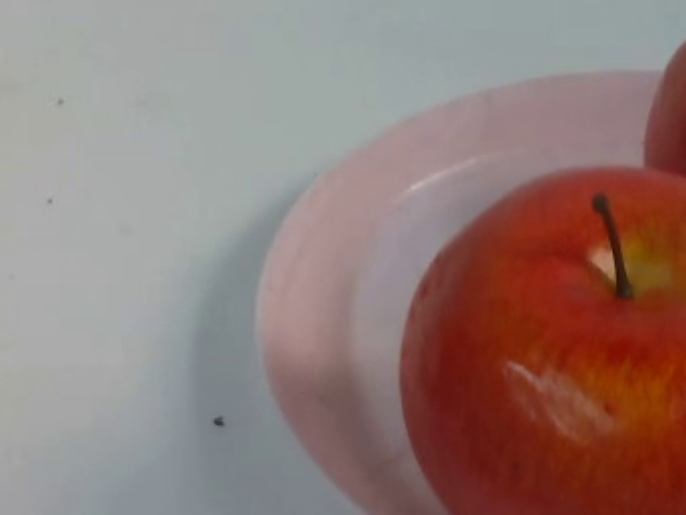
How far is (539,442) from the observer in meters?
0.19

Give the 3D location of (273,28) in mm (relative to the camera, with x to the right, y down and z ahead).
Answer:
(-24, -78, 416)

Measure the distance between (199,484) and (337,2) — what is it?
0.701 ft

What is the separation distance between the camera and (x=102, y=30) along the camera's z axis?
424mm

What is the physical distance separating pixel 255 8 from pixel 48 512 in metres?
0.22

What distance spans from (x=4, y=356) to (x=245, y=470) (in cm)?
7.5

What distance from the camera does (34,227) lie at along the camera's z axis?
1.123 feet

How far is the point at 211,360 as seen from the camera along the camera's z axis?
29.5 cm

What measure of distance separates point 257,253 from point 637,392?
0.16 m

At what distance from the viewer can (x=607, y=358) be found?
18.5 centimetres

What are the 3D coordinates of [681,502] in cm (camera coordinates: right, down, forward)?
(5.3, 3.9, 18.6)

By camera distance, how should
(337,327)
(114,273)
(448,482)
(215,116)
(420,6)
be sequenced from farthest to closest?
(420,6) > (215,116) > (114,273) > (337,327) > (448,482)

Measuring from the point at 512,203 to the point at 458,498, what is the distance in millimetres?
53

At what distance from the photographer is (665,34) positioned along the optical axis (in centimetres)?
39.1

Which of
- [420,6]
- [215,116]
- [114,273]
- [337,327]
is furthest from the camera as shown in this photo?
[420,6]

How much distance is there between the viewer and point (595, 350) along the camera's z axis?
0.19 m

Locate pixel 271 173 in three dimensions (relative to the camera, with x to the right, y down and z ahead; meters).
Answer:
(-0.021, -0.024, 0.352)

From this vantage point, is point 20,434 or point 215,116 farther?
point 215,116

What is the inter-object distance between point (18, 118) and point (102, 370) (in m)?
0.12

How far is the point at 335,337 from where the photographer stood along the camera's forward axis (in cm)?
29.1

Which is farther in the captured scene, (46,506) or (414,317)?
(46,506)

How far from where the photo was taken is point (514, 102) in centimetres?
33.7

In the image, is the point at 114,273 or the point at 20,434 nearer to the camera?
the point at 20,434
